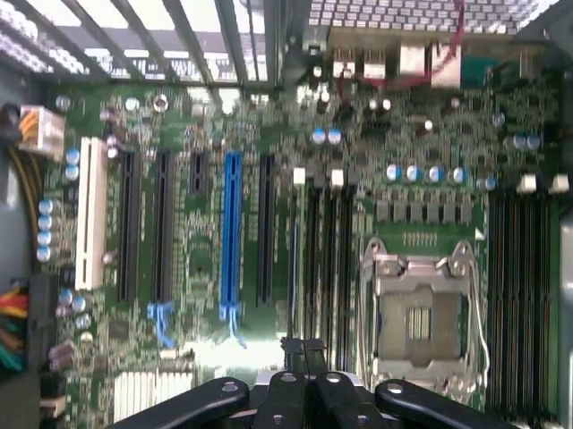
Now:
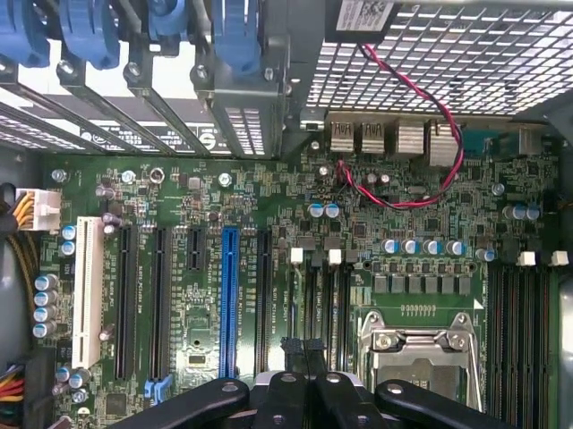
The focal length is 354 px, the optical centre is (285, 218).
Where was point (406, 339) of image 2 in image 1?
[407, 266]
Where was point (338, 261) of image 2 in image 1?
[341, 183]
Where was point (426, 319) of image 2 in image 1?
[428, 248]
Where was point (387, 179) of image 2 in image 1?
[388, 105]
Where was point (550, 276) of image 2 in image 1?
[550, 206]
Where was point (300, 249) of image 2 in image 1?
[302, 171]
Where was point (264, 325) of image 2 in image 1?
[266, 253]
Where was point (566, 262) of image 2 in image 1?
[566, 187]
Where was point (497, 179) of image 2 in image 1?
[497, 110]
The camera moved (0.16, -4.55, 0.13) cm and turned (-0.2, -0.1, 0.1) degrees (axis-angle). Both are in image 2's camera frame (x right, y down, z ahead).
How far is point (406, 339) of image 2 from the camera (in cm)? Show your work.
Match in image 1: (407, 266)
Lens distortion: small
Without the rotation = (407, 266) rotated by (0.2, 0.1, -0.1) degrees = (408, 265)
Parallax in y = 265 - 339 = -74 px
Pixels from centre = 265 - 218 = 47 px
Depth = (focal length * move down - pixels from centre * move ahead) / parallax = (354 * (-4.55) - 47 * 0.13) / (-74) = (-1610.7 - 6.11) / (-74) = -1616.81 / (-74) = 21.8 cm
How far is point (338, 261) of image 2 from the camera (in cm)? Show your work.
Match in image 1: (341, 183)
Lens distortion: small
Without the rotation = (341, 183) rotated by (0.2, 0.1, -0.1) degrees = (342, 182)
Parallax in y = 182 - 261 = -79 px
Pixels from centre = 182 - 218 = -36 px
Depth = (focal length * move down - pixels from centre * move ahead) / parallax = (354 * (-4.55) - (-36) * 0.13) / (-79) = (-1610.7 - (-4.68)) / (-79) = -1606.02 / (-79) = 20.3 cm
